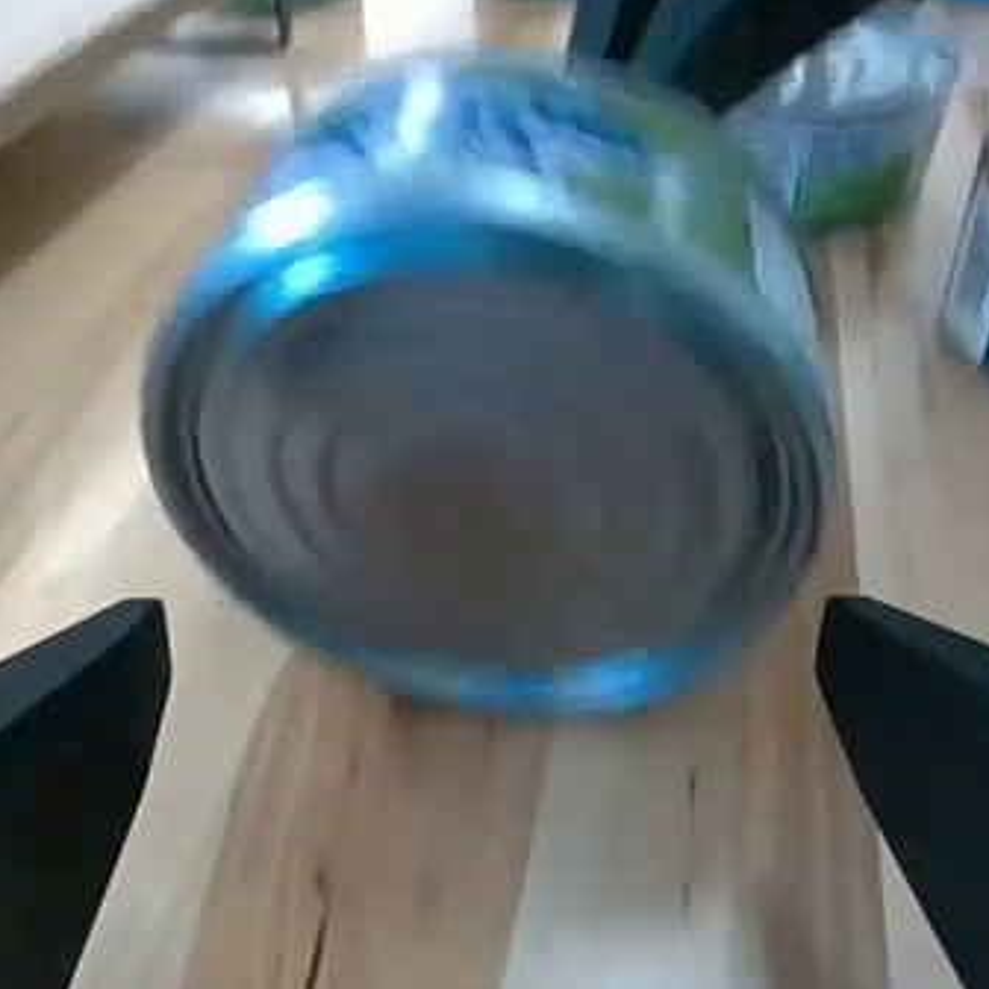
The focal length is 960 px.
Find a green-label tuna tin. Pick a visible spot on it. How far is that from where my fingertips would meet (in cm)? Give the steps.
Where the fingertips would meet: at (507, 646), depth ~ 11.0 cm
Green-label tuna tin: at (487, 416), depth ~ 10.4 cm
Forward = object depth - fingertip depth = 10.4 - 11.0 = -0.6 cm
Right of the fingertips ~ -0.3 cm
Down from the fingertips ~ -2.6 cm
Straight-line distance = sqrt(forward**2 + right**2 + down**2) = sqrt((-0.6)**2 + (-0.3)**2 + (-2.6)**2) = 2.7 cm
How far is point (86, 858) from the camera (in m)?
0.087
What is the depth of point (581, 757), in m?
0.138
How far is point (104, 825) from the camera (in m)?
0.090
